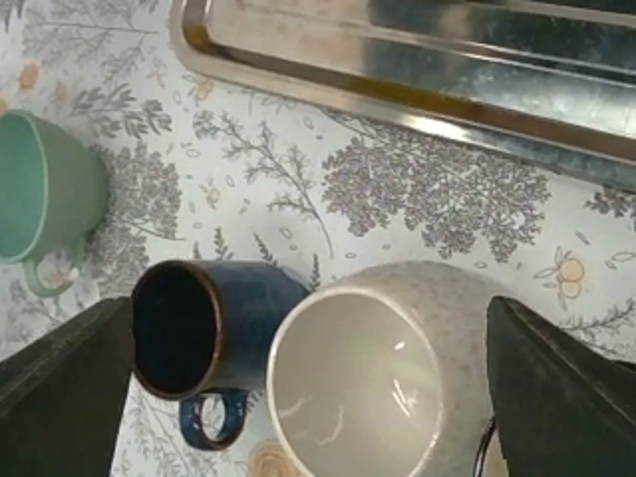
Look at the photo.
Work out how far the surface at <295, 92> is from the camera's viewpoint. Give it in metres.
Its depth is about 0.407 metres.
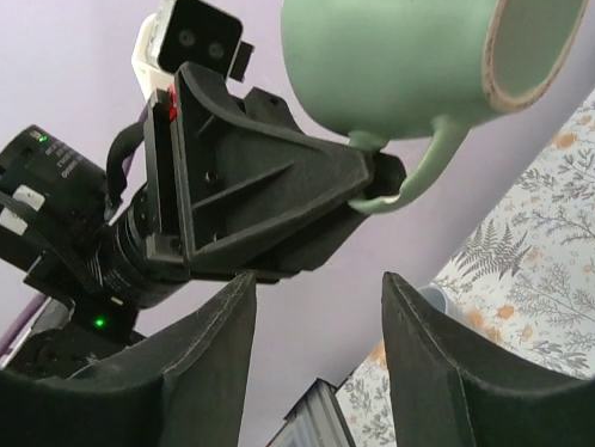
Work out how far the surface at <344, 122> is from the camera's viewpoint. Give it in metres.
Its depth is about 0.150 metres.
